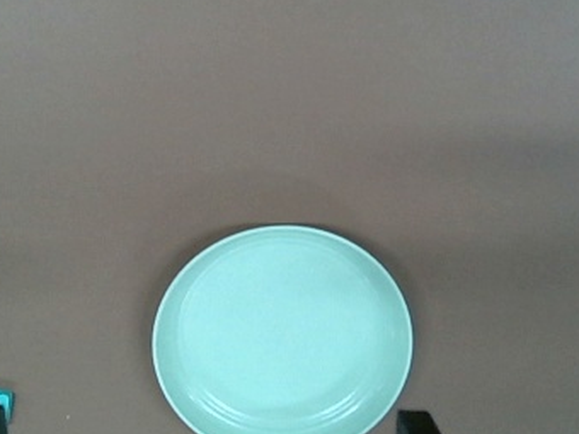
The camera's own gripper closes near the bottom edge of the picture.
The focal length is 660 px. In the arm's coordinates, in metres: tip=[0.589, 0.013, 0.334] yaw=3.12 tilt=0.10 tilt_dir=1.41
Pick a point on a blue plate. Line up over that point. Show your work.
Blue plate: at (283, 334)
Spot straight below the gripper: (238, 167)
Error right in the picture ≈ 0.034 m
Error up in the picture ≈ -0.134 m
Picture right, in the arm's axes = (cos(yaw), sin(yaw)) = (cos(3.12), sin(3.12)) = (-1.000, 0.022)
Picture up, in the arm's axes = (-sin(yaw), cos(yaw)) = (-0.022, -1.000)
Move = error right × picture right + error up × picture up = 0.034 × (-1.000, 0.022) + (-0.134) × (-0.022, -1.000) = (-0.031, 0.135) m
Goal = tip + move = (0.589, 0.013) + (-0.031, 0.135) = (0.558, 0.148) m
Distance to move = √((-0.031)² + 0.135²) = 0.139 m
Lined up before moving (within 0.02 m)? 0.139 ≥ 0.02, so no
